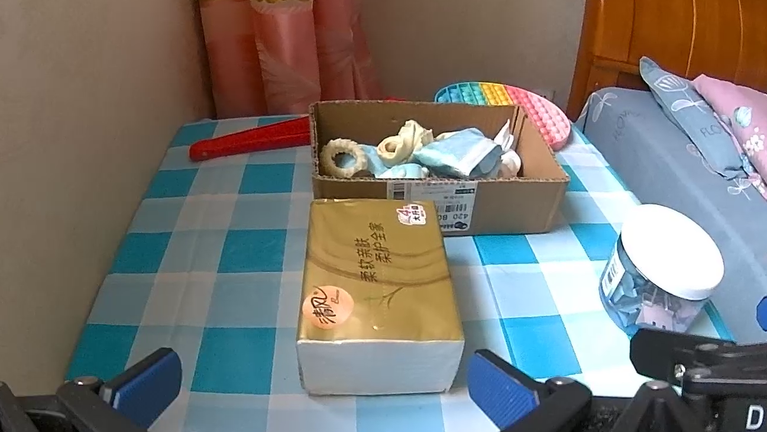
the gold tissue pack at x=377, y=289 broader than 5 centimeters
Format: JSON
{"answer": true}
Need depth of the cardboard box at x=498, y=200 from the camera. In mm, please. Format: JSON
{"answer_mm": 350}
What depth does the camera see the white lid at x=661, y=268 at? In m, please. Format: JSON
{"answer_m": 0.244}
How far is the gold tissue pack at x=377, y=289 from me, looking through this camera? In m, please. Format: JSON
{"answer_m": 0.257}
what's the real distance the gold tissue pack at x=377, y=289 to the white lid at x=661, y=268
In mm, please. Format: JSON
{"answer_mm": 207}
